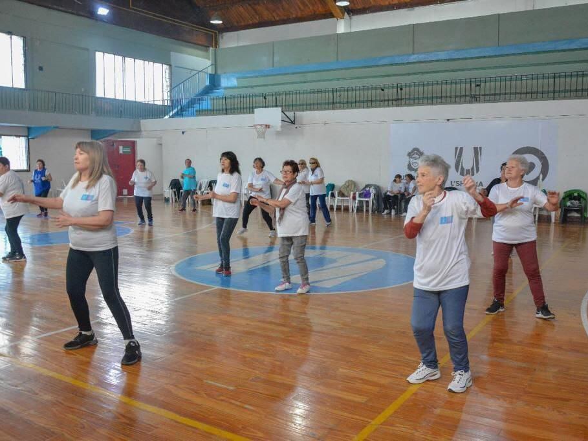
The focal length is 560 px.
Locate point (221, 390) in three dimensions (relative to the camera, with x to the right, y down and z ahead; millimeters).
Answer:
(-538, 1266, 4170)

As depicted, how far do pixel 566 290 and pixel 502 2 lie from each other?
16946 millimetres

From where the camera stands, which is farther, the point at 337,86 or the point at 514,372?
the point at 337,86

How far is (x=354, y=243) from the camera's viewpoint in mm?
11535

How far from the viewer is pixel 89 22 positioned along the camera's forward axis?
24.0 metres

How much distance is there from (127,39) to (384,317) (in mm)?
23224

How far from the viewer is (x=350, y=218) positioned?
16890mm

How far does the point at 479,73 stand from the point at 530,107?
13.8ft

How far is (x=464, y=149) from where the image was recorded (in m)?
17.8

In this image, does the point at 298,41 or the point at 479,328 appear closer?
the point at 479,328

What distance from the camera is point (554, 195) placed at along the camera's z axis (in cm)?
531

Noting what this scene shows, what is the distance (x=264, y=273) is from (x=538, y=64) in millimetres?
15687

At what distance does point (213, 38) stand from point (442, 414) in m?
27.8

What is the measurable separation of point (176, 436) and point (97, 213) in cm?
196

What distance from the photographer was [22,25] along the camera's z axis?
21776mm

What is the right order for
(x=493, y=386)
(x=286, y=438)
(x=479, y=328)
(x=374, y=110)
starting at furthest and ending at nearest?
(x=374, y=110) → (x=479, y=328) → (x=493, y=386) → (x=286, y=438)

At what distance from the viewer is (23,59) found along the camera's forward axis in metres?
22.0

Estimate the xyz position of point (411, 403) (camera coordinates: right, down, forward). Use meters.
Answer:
(0.83, 1.29, 3.95)

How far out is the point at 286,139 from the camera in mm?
21441

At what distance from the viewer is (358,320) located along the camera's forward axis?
238 inches

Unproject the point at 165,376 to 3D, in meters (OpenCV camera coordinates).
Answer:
(-1.02, 1.24, 4.46)

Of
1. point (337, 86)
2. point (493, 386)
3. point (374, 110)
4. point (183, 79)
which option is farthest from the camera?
point (183, 79)

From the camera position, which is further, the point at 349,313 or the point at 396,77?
the point at 396,77
